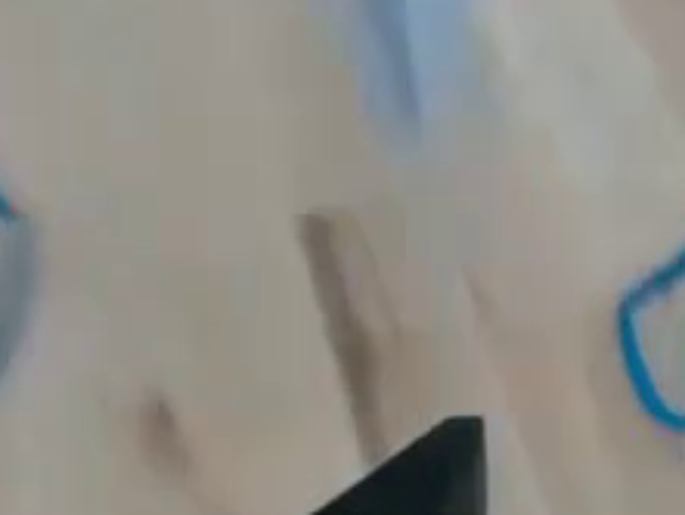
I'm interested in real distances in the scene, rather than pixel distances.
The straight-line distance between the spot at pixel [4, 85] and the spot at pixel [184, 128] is 0.066 m.
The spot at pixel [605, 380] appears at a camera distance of 0.287 m.
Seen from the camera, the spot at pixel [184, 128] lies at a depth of 0.355 m.
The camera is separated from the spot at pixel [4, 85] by 0.375 m.
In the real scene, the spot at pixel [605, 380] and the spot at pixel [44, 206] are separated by 0.186 m, point to point.
